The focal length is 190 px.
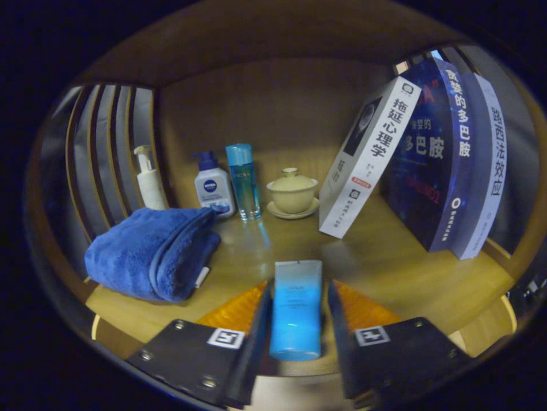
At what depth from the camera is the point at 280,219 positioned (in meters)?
0.294

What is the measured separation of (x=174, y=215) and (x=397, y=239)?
285mm

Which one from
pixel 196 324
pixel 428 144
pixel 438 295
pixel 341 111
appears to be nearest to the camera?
pixel 196 324

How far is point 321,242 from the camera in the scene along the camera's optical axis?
8.61 inches

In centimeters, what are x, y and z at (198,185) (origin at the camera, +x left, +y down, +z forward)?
(12.9, -3.9, 30.1)

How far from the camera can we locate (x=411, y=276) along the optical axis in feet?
0.427

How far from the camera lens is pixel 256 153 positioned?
0.343 m

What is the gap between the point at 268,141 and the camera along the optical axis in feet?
1.090

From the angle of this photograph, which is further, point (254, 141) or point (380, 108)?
point (254, 141)

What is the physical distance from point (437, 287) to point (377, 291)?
0.206ft

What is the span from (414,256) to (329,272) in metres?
0.102

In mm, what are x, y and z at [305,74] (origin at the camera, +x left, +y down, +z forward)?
(-48, -291, 271)

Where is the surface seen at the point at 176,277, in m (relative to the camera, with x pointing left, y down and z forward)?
(0.090, 0.071, 0.140)

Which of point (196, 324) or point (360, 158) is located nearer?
point (196, 324)

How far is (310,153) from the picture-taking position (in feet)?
1.101

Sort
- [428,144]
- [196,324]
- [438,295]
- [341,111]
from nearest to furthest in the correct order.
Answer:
[196,324] → [438,295] → [428,144] → [341,111]

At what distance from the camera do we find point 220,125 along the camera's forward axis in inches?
12.79

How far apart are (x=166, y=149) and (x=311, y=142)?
308 mm

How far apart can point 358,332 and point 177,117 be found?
45.4cm

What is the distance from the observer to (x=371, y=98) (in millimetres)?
227

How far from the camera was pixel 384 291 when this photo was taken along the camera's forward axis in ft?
0.410

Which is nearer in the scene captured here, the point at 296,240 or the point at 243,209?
the point at 296,240

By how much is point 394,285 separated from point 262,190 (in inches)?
11.39
